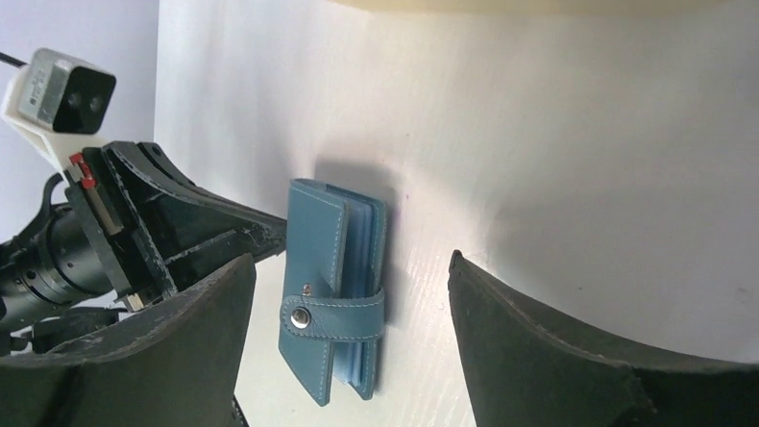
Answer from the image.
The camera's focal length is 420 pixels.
<question>Distance of the card holder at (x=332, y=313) from the gripper fingertips, in centimetres? A rough figure will do. Digits only.</question>
<answer>5</answer>
